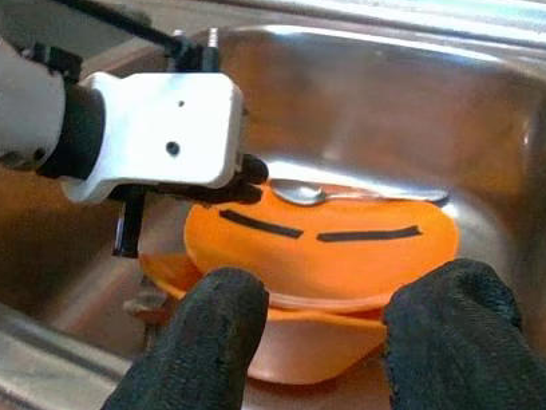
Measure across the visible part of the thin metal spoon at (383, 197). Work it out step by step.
Physical size ≈ 16.1 cm
Endpoints: (271, 191), (445, 201)
Size in the image = √((445 - 271)² + (201 - 191)²) = 174 px
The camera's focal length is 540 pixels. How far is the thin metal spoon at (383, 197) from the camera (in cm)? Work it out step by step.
Depth = focal length × physical size / size in the image = 540 × 16.1 / 174 = 50.0 cm
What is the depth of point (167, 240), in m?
0.465
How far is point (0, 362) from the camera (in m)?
0.187
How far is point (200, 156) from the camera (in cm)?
22.6
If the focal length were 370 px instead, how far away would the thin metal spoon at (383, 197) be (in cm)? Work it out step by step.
Depth = focal length × physical size / size in the image = 370 × 16.1 / 174 = 34.2 cm
